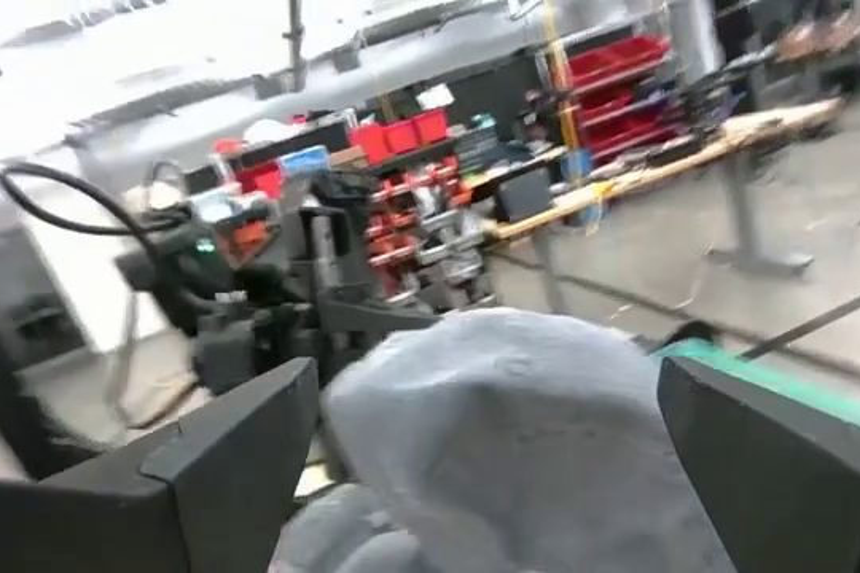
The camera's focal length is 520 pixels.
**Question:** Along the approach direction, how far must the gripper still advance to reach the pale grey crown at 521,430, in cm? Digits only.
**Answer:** 4.7

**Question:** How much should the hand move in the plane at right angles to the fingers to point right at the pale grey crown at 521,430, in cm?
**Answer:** right 1.8 and down 4.7

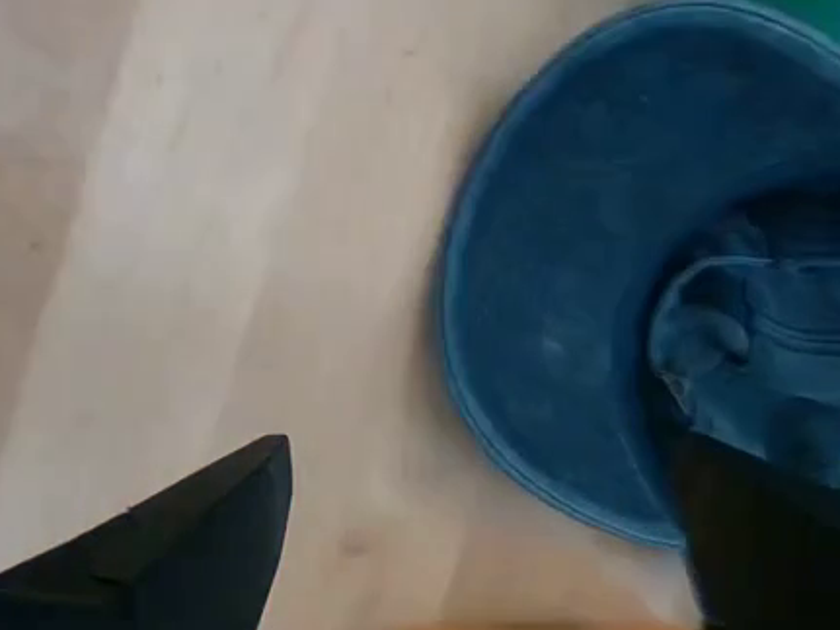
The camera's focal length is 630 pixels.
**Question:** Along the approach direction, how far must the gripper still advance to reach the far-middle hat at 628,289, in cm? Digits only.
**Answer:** 12.5

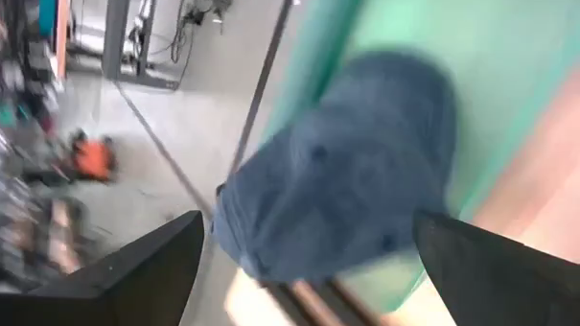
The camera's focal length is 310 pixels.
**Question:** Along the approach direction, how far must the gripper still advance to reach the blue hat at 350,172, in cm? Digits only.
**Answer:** 5.2

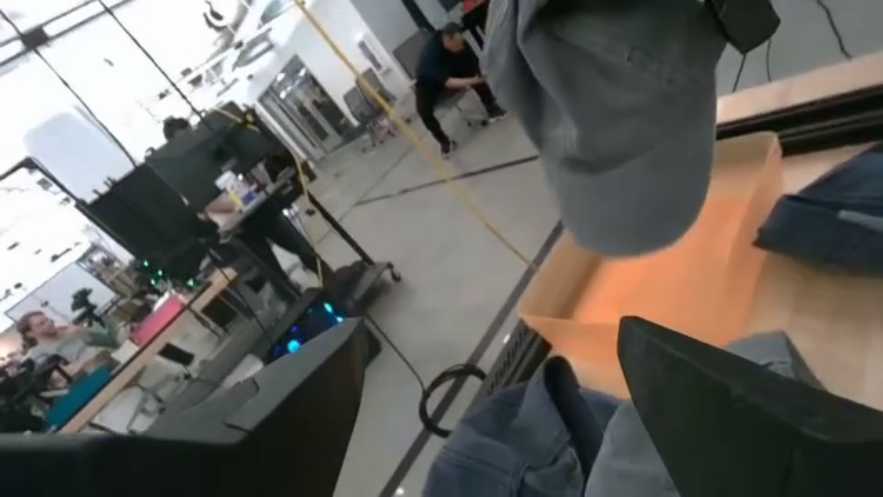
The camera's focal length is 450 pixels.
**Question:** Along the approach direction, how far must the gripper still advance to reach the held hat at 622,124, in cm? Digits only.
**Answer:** 18.6

